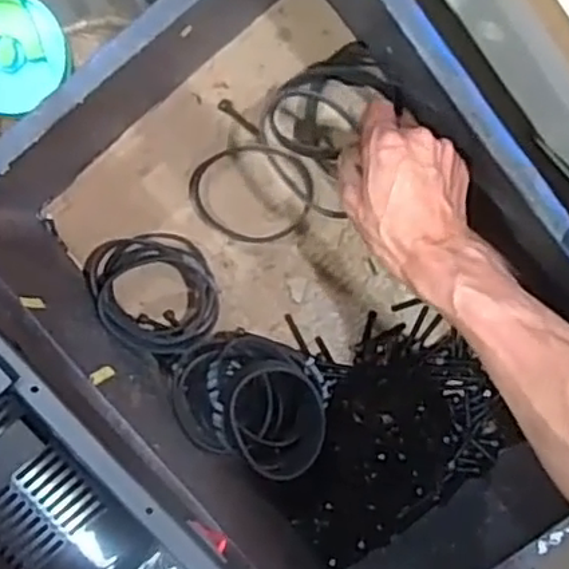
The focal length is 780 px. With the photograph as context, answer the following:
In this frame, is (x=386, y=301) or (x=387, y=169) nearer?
(x=387, y=169)

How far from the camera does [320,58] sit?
68.2cm

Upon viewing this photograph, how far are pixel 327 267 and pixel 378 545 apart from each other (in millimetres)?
259

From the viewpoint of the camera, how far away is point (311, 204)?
27.04 inches

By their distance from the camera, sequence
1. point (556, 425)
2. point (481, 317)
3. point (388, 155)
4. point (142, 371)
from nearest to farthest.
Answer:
point (556, 425), point (481, 317), point (388, 155), point (142, 371)

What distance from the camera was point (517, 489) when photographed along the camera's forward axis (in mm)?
660

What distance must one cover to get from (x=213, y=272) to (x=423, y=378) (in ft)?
0.70

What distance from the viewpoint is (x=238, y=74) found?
686 mm

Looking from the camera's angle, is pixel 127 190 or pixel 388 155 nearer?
pixel 388 155

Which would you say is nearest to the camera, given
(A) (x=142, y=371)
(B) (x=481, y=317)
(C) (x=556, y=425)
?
(C) (x=556, y=425)

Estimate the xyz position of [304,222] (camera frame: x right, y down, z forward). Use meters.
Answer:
(0.018, -0.053, 0.695)

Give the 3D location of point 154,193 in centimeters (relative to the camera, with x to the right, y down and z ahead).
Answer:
(-11.5, -8.0, 70.1)

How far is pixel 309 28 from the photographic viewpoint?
2.232 ft

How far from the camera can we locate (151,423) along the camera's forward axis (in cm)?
60.6

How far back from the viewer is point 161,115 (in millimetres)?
692

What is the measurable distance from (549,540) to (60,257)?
452mm

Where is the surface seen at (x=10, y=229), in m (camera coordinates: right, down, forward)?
(-0.218, -0.043, 0.624)

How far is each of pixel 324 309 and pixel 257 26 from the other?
25.0 centimetres

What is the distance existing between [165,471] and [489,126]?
12.97 inches

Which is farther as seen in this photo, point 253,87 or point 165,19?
point 253,87

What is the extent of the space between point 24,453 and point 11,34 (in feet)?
1.29

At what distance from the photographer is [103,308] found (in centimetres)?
66.7

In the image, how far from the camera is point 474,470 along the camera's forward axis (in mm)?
698
